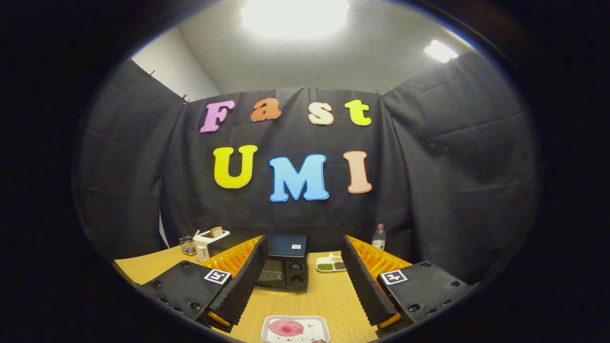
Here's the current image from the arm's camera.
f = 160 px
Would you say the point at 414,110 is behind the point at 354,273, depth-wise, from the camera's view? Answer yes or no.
Yes.
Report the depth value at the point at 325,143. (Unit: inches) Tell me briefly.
Looks like 39.2 inches.
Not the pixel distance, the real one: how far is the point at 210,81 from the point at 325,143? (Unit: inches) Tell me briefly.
Best guess: 118.4 inches.
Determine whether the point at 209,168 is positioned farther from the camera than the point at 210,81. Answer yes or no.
No.
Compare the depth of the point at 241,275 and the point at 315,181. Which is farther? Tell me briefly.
The point at 315,181.
